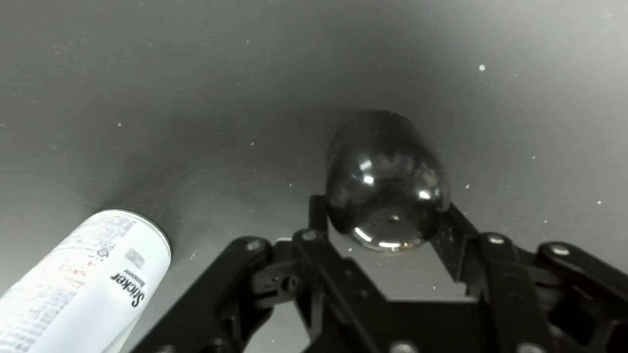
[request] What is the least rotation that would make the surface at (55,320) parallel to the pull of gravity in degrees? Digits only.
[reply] 0
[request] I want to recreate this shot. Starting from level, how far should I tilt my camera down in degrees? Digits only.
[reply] 64
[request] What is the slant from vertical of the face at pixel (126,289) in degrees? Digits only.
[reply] 0
